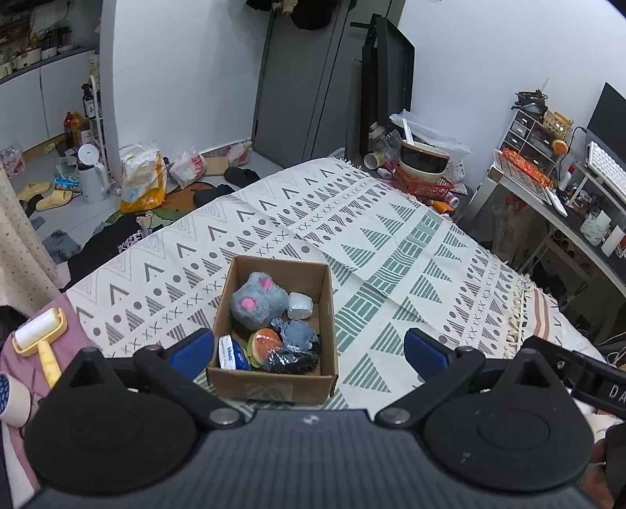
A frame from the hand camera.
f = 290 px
i need the depth for pixel (x=255, y=139)
Tell me briefly. The distance between the lens and pixel (x=255, y=139) is 1768 mm.
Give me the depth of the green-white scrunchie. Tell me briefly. I don't see any green-white scrunchie in this image.
what is distance of the patterned bedspread at (x=391, y=243) to the camera
Answer in a sentence. The patterned bedspread at (x=391, y=243) has a depth from the camera of 658 mm.
Camera-to-pixel (x=179, y=390) range? Tell me briefly. Pixel (x=179, y=390) is at a depth of 67 mm.
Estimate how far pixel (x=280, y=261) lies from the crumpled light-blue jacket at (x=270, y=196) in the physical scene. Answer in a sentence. I don't see the crumpled light-blue jacket anywhere in the frame.
Can the camera see the brown cardboard box right now? (Y/N) Y
